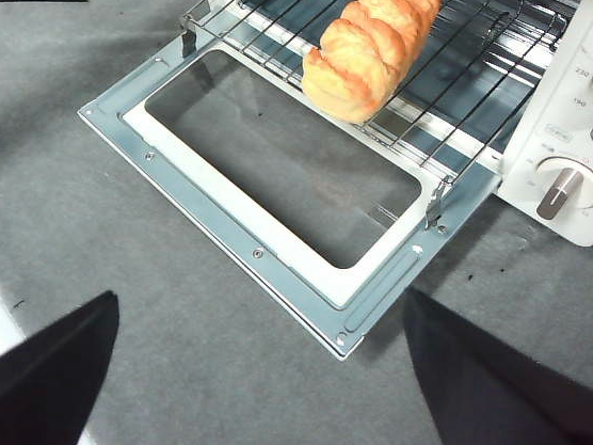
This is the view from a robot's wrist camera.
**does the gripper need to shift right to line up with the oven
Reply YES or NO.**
YES

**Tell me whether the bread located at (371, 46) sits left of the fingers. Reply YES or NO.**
NO

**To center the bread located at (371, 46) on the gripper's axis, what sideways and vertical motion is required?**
right 6.7 centimetres; up 4.7 centimetres

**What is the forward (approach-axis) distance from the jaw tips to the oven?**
24.0 centimetres

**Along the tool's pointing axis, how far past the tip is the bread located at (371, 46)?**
20.0 centimetres

